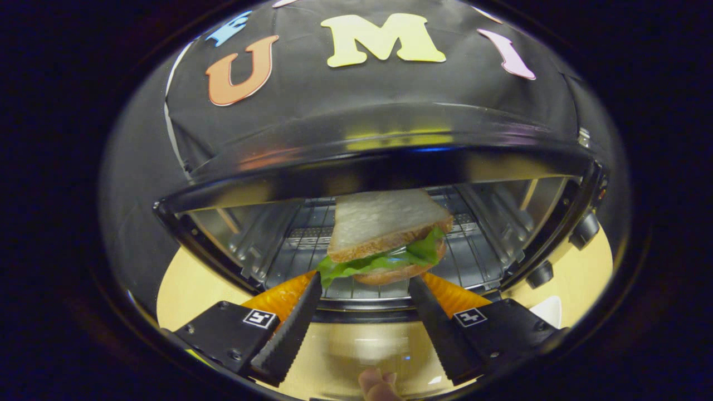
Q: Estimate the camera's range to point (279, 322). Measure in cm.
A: about 6.9cm
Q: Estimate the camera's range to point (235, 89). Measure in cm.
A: about 37.4cm
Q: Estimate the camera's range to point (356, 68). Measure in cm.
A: about 35.7cm
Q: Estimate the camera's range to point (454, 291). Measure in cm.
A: about 9.9cm
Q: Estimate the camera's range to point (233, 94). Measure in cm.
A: about 38.5cm
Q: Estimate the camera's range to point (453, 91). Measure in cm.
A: about 36.4cm
